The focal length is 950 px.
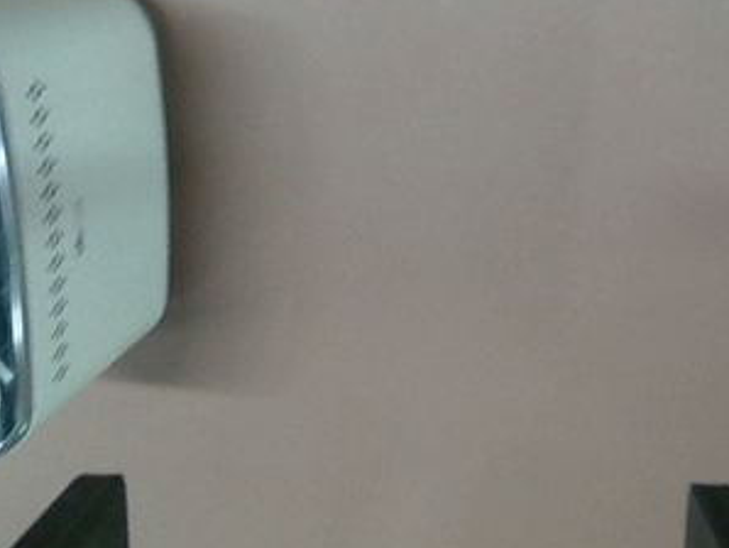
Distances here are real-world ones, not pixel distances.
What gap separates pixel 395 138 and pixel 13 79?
226mm

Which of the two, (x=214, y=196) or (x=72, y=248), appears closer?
(x=72, y=248)

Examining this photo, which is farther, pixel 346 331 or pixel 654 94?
pixel 346 331

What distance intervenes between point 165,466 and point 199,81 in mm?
295

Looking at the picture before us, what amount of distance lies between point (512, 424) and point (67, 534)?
0.533m

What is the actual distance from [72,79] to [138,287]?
147 millimetres

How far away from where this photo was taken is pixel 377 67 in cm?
58.5

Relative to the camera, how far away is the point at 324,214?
632mm

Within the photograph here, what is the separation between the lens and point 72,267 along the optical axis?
542mm

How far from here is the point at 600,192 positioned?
57.4 centimetres

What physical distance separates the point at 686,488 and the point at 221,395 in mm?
330

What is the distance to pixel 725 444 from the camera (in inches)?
24.08

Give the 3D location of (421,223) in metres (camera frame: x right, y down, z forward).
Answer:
(0.038, -0.033, 0.615)

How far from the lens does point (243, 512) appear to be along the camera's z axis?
2.424 feet

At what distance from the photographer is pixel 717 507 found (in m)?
0.138

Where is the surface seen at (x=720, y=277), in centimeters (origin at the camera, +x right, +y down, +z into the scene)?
(22.1, 0.3, 57.2)

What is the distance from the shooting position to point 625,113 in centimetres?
55.2

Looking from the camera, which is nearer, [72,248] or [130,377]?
[72,248]

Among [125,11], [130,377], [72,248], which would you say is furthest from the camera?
[130,377]

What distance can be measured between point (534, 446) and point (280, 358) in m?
0.186

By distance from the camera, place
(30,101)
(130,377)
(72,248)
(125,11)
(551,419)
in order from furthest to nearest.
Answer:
1. (130,377)
2. (551,419)
3. (125,11)
4. (72,248)
5. (30,101)

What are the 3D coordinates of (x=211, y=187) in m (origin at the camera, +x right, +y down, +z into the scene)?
(-0.101, -0.059, 0.647)

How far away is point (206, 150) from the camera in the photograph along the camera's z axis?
63.8 centimetres
